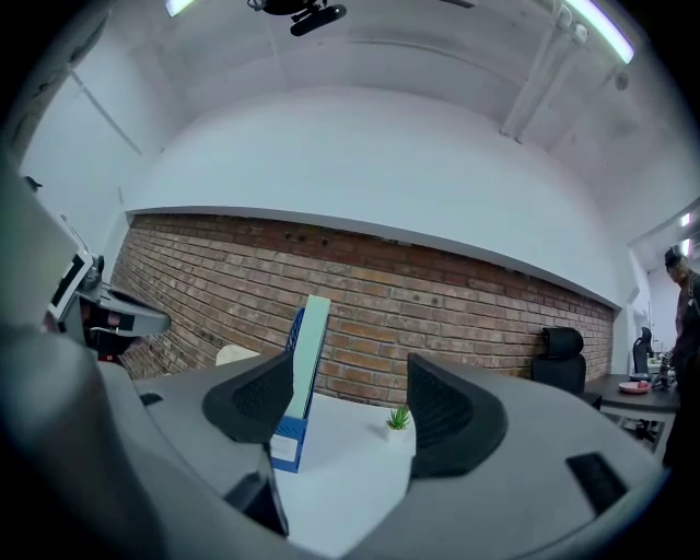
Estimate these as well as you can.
distance between the surface at [317, 248] and the surface at [339, 135]: 662mm
farthest of the surface at [361, 430] and the surface at [241, 252]: the surface at [241, 252]
the surface at [317, 248] depth (from camera): 735mm
d(the surface at [348, 259], the surface at [241, 252]): 551mm
the surface at [348, 259] observed depth: 716mm
the surface at [339, 135] z distance from camera: 750mm
distance from camera to the surface at [342, 327]: 641mm
